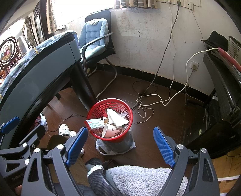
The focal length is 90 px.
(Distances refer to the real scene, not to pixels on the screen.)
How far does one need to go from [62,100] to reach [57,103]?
83mm

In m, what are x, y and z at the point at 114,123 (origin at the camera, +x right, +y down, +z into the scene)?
(-0.027, 0.089, 0.398)

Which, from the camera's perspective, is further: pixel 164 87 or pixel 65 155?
pixel 164 87

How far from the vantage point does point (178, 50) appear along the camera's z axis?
2.117 ft

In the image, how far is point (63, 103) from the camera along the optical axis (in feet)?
3.426

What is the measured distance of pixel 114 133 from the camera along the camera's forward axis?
1.269 feet

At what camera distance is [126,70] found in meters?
1.165

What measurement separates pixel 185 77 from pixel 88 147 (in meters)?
1.181

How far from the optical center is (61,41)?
0.190m

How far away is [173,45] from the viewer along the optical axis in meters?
0.630

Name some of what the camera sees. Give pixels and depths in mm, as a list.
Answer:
- small printed box (95, 123): 391 mm
- plastic bag (114, 148): 570 mm
- paper cup (109, 130): 377 mm

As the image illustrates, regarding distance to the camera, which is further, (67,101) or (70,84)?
(67,101)

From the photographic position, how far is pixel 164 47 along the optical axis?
704 millimetres

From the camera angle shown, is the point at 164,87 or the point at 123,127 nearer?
the point at 123,127

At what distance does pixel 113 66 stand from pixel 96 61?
13.88 inches

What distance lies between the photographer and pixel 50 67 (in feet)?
0.653

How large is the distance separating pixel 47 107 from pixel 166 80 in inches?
64.18

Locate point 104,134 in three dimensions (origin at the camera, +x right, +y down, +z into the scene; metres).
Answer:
(-0.073, 0.136, 0.379)
